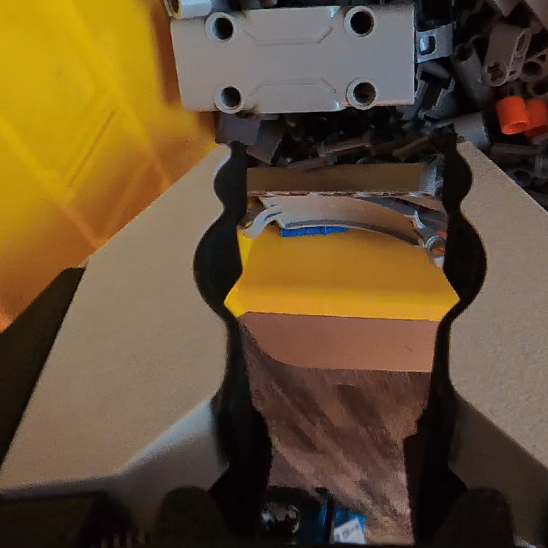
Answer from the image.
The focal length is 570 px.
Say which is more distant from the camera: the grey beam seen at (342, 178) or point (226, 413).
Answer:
It would be the grey beam seen at (342, 178).
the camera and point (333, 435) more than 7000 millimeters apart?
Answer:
No.
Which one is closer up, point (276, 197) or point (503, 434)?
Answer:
point (503, 434)
